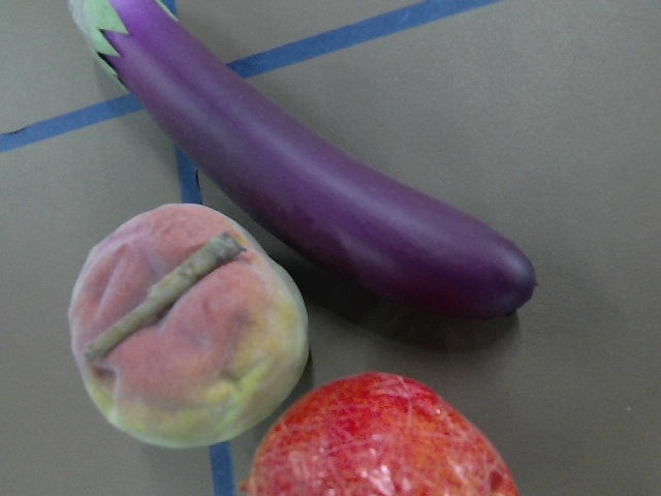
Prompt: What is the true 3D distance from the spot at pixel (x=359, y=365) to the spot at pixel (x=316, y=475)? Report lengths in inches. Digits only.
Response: 2.7

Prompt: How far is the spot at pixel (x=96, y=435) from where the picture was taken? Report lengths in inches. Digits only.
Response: 8.5

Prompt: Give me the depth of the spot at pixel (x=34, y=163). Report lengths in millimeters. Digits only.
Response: 242

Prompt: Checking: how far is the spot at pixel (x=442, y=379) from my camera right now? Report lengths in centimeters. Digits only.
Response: 18.3

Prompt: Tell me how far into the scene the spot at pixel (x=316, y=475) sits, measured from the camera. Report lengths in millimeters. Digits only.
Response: 126

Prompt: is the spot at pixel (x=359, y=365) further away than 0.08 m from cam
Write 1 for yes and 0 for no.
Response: 1

